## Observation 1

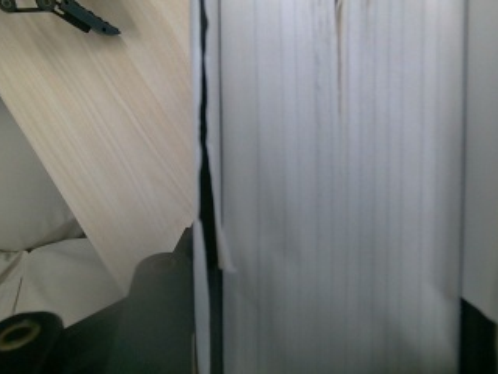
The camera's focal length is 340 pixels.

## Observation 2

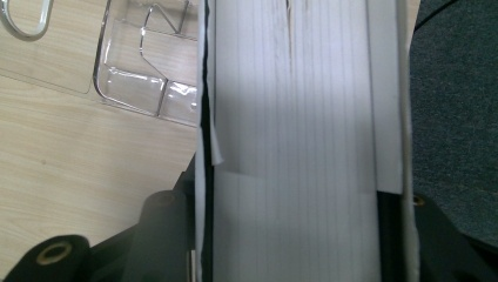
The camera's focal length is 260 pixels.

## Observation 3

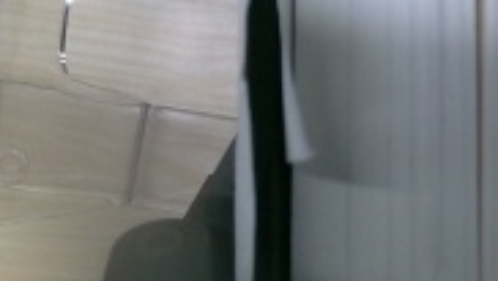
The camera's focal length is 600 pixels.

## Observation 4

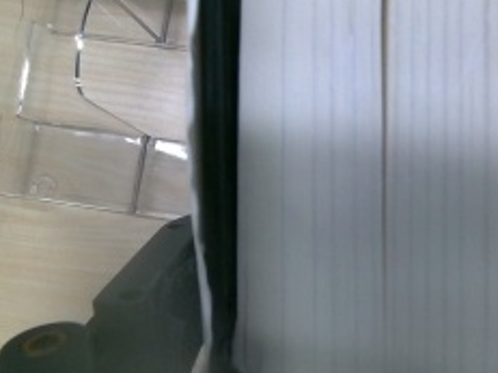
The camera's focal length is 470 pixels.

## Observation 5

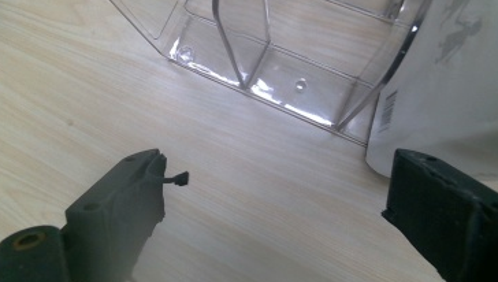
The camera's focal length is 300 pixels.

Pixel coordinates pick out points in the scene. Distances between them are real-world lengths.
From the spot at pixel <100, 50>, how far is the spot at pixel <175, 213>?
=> 16.3cm
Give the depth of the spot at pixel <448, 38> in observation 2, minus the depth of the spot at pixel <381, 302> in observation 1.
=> 89.1cm
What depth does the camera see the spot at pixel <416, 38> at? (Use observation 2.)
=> 96.3cm
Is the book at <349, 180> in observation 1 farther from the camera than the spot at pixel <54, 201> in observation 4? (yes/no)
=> No
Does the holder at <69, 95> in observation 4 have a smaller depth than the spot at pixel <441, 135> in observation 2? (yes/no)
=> Yes
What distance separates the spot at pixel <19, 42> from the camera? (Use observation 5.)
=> 28.4cm
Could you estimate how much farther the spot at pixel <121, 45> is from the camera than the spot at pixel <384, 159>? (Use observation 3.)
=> 22.2cm
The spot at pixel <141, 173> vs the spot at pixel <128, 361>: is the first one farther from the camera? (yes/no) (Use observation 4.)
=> Yes
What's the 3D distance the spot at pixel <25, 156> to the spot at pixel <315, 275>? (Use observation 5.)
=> 27.0cm
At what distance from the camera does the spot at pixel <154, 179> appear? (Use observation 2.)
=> 30.3cm
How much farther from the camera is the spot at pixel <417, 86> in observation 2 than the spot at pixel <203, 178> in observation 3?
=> 67.9cm
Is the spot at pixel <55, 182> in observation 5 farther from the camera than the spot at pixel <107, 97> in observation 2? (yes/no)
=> No
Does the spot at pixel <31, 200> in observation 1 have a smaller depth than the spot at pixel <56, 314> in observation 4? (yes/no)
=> No
